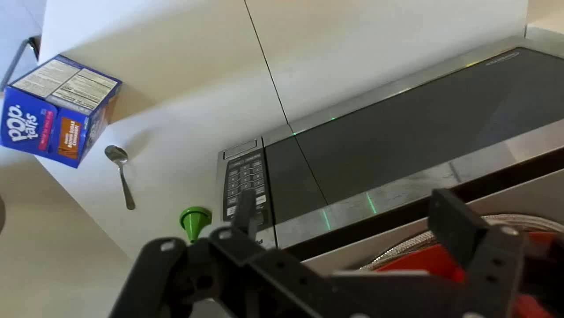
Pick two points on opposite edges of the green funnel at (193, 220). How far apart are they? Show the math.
Real span ~ 6.4 cm
Edge pixels: (185, 230), (204, 208)
Span in the image = sqrt((204 - 185)**2 + (230 - 208)**2) = 29 px
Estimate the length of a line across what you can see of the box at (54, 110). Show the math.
Real span ~ 14.9 cm
Edge pixels: (40, 156), (71, 60)
Span in the image = sqrt((71 - 40)**2 + (156 - 60)**2) = 101 px
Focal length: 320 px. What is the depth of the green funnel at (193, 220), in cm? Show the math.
Distance from the camera = focal length * real span / span in the image = 320 * 6.4 / 29 = 70.6 cm
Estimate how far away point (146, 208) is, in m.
0.69
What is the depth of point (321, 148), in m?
0.50
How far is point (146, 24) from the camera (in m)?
0.49
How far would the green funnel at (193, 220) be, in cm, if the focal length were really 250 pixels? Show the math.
Distance from the camera = focal length * real span / span in the image = 250 * 6.4 / 29 = 55.2 cm
